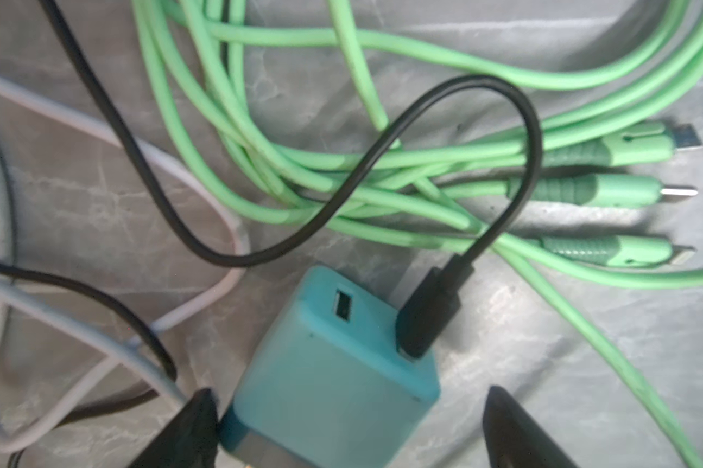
**Question:** If a line-scan sensor read this frame column by column starting from the right edge, which would it capture first, the teal charger or the green plug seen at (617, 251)?
**Answer:** The green plug.

**Question:** Counting pixel columns from the left edge, does the teal charger sit in a lower-numbered column than the green plug?
**Answer:** Yes.

**Question:** If the gripper ignored the item closer to the image's bottom edge, which of the teal charger or the green plug would it pick?
**Answer:** The green plug.

**Question:** Taking the top-left corner as the origin, which would have the maximum y pixel coordinate, the green plug or the teal charger?
**Answer:** The teal charger.

